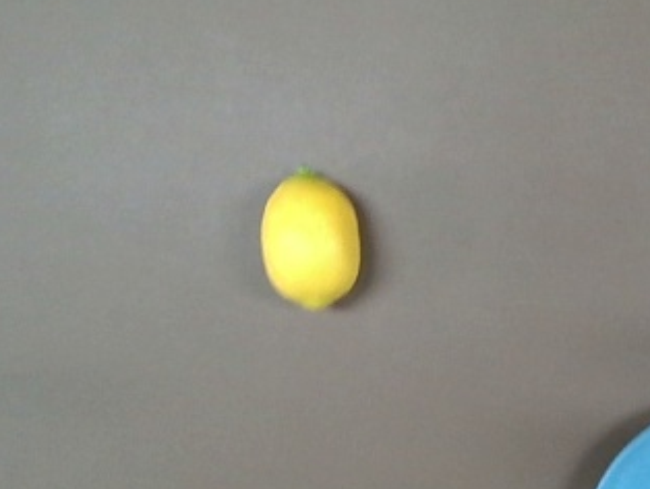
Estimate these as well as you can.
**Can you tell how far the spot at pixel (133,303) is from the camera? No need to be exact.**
About 60 cm.

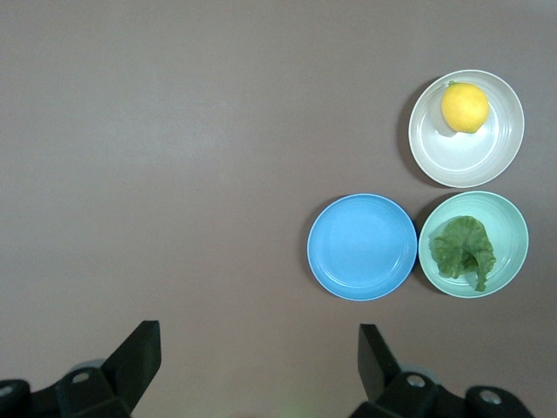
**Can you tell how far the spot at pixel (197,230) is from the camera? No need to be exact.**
About 63 cm.

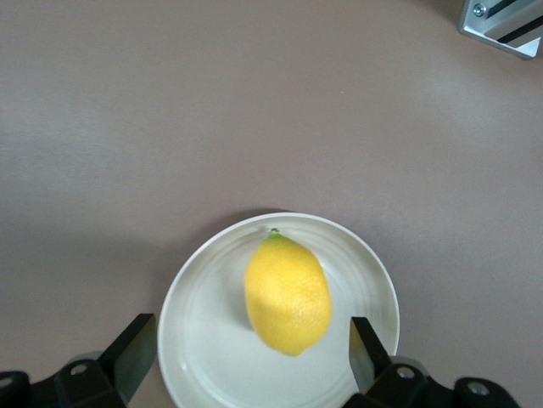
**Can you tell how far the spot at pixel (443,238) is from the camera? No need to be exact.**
About 31 cm.

